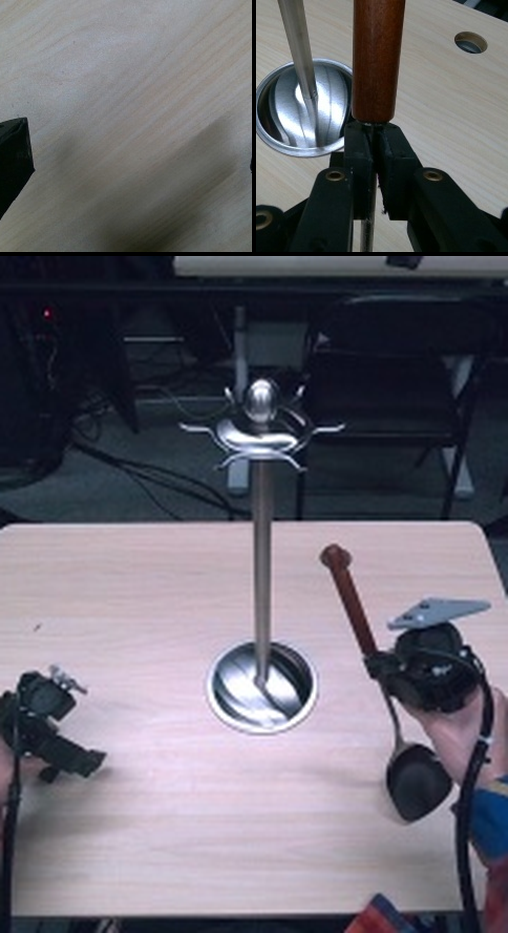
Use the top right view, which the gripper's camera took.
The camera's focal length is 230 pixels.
Estimate the distance between the camera and the surface at (399, 21). Tell me briefly.
It's about 8.1 centimetres away.
Depth estimate for the surface at (405, 93), please. Tell me briefly.
30.5 centimetres.
How much further from the lens than the red-brown wooden handle at pixel (378, 58) is the surface at (460, 72)? Tell me briefly.
Roughly 25.2 centimetres.
depth from camera for the surface at (417, 60)
Tell me briefly.
It's about 33.7 centimetres away.
Which of the two, the surface at (496, 106) or the surface at (472, 161), is further from the camera? Tell me briefly.
That's the surface at (496, 106).
How much is the distance from the surface at (399, 21) to the red-brown wooden handle at pixel (378, 58)? Tell me briefly.
1.4 centimetres or so.
What's the distance from my viewpoint to the surface at (297, 34)? Tell me briefly.
It's roughly 18.1 centimetres from the lens.
